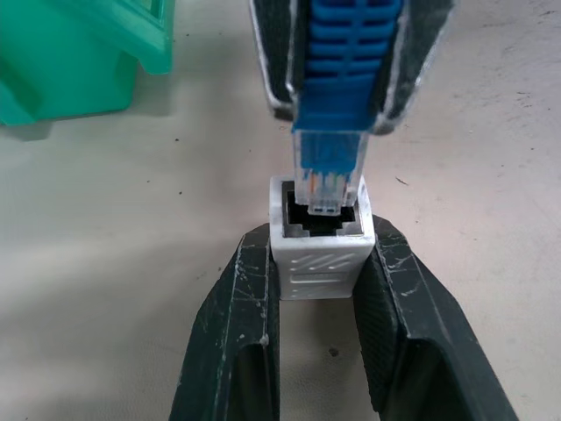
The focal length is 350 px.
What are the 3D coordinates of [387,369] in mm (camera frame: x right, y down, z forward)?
(19, 28, 61)

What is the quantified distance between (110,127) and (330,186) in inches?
3.79

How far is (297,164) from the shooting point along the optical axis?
0.062 metres

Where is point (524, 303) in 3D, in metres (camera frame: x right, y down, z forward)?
(0.062, 0.023, 0.087)

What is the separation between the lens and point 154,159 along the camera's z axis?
0.383 feet

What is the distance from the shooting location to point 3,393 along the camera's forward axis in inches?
3.41

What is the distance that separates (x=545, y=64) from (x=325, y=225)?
0.114 meters

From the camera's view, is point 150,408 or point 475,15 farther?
point 475,15

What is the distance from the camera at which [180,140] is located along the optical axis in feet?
0.392

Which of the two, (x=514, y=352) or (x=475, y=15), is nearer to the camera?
(x=514, y=352)

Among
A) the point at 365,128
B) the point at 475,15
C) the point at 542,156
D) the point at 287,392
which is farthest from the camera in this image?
the point at 475,15

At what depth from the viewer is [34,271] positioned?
0.333 feet

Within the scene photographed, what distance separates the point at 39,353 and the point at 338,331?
3.11 inches

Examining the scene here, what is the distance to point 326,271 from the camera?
3.04 inches

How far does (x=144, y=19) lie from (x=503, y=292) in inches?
4.98

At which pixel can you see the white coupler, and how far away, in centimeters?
(320,253), 7.2 centimeters

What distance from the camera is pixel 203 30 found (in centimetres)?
14.6

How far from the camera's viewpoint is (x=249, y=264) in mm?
70
